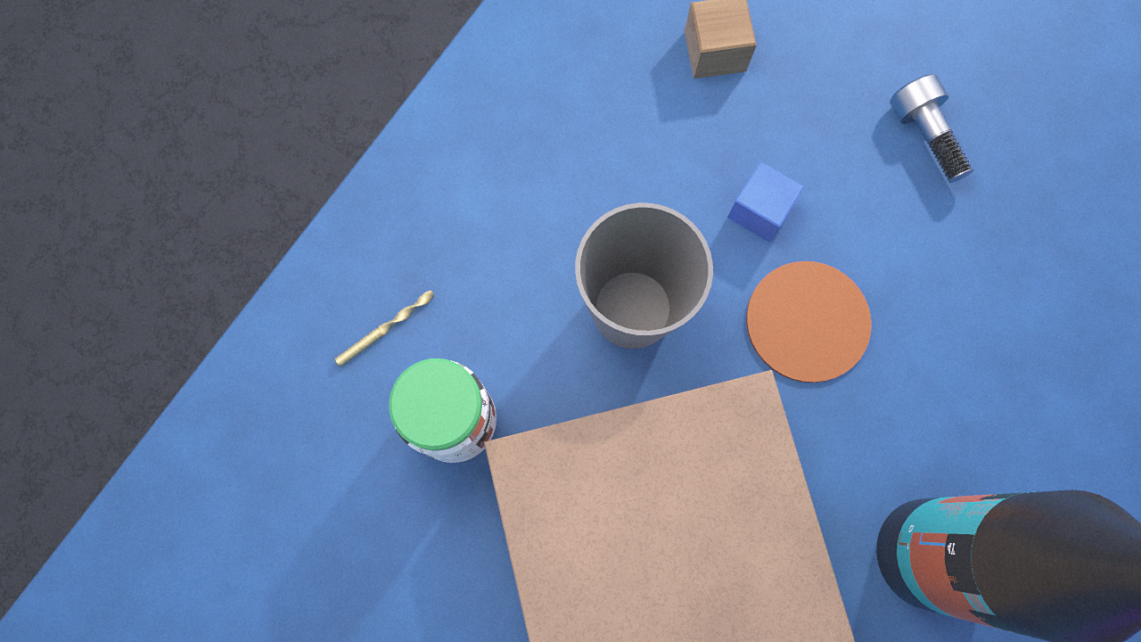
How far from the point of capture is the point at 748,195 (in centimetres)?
63.3

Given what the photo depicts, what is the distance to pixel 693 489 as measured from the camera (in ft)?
1.84

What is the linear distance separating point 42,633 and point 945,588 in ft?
1.94

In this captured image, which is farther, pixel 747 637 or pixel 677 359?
pixel 677 359

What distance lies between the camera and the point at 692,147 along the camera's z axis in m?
0.68

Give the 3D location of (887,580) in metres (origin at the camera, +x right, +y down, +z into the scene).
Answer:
(0.218, 0.178, 0.604)

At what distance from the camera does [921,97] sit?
0.65m

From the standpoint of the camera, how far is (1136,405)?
636 millimetres

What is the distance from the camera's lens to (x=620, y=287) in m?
0.65

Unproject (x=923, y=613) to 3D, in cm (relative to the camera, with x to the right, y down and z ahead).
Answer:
(24.3, 20.2, 60.4)

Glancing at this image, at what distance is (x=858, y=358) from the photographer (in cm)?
64.0

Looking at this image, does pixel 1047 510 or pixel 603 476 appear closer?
pixel 1047 510

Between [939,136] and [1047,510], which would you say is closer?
[1047,510]

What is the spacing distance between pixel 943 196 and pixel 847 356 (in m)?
0.15

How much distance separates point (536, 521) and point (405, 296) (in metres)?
0.20

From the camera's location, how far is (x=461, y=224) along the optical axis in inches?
26.29

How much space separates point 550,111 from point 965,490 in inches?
16.42
